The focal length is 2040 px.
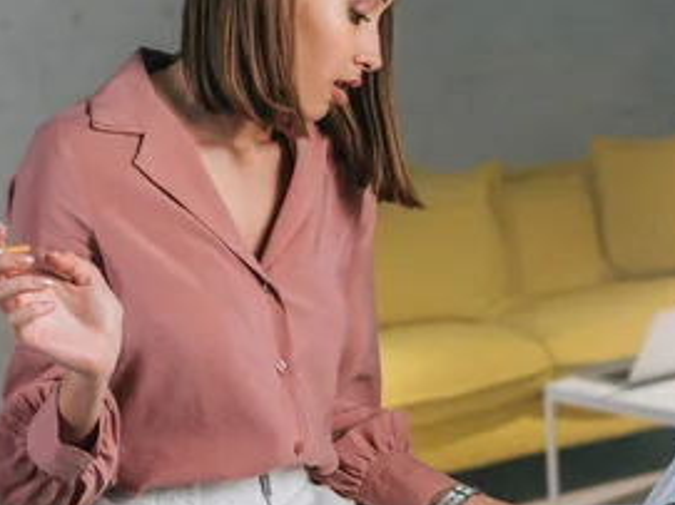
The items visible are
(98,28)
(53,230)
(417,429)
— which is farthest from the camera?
(98,28)

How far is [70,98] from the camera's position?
218 inches

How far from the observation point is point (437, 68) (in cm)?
609

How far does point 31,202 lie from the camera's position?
1.91 meters

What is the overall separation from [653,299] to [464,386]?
717 millimetres

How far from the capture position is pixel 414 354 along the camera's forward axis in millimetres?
4445

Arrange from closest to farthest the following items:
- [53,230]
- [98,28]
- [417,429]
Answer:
[53,230] < [417,429] < [98,28]

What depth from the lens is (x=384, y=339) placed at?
14.9 feet

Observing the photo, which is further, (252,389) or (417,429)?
(417,429)

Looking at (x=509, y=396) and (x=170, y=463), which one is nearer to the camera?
(x=170, y=463)

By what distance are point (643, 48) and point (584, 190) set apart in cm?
131

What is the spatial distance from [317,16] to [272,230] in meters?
0.25

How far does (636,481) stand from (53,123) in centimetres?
305

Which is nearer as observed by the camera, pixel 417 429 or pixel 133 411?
pixel 133 411

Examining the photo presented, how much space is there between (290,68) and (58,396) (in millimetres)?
377

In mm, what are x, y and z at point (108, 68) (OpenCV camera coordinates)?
(-627, -505, 5598)

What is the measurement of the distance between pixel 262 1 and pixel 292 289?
0.31 metres

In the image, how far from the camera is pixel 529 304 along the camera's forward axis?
499 cm

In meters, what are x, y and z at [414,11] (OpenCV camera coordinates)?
(0.23, -0.71, 6.04)

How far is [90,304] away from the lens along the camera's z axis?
1.68 metres

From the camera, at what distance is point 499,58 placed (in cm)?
620

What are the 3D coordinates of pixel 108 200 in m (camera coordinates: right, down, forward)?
(-0.22, -0.05, 1.92)

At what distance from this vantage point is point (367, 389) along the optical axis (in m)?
2.18
